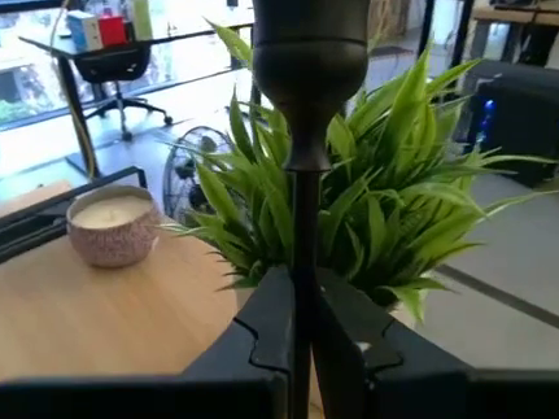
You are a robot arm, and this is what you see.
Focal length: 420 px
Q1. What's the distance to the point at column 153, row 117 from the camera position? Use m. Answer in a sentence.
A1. The picture puts the point at column 153, row 117 at a depth of 3.50 meters.

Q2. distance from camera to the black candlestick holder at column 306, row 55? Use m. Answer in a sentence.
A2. By my estimate, the black candlestick holder at column 306, row 55 is 0.08 meters from the camera.

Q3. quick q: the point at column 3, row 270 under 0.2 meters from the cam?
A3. No.

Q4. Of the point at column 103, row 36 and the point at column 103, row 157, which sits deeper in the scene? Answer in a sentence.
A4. Of the point at column 103, row 36 and the point at column 103, row 157, the one sitting further away is the point at column 103, row 157.

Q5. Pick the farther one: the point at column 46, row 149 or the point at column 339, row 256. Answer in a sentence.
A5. Comparing the point at column 339, row 256 and the point at column 46, row 149, the more distant object is the point at column 46, row 149.

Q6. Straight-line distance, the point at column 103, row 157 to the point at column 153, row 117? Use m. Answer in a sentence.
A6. In the real scene, the point at column 103, row 157 and the point at column 153, row 117 are separated by 0.78 meters, point to point.

